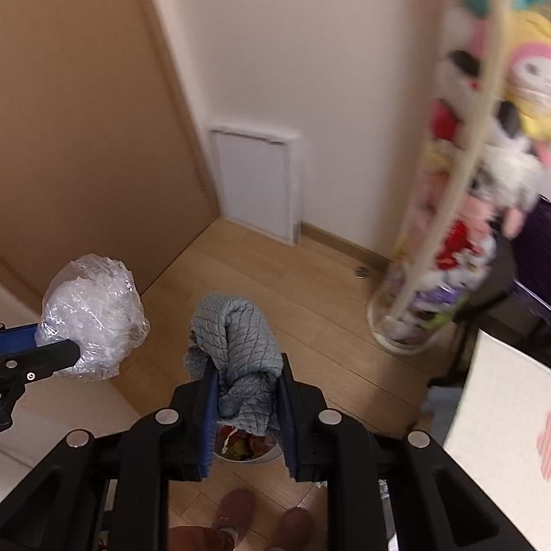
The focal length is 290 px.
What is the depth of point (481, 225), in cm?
40.1
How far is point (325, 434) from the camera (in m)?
0.073
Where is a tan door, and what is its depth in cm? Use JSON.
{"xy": [57, 125], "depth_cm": 59.2}
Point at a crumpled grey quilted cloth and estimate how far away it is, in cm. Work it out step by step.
Position in the image: (238, 340)
Edge pixels: (229, 425), (237, 297)
Apparent span = √((237 - 229)² + (425 - 297)²) = 128 px
Physical span ≈ 5.5 cm
Depth = focal length × physical span / apparent span = 290 × 5.5 / 128 = 12.5 cm
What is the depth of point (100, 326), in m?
0.156
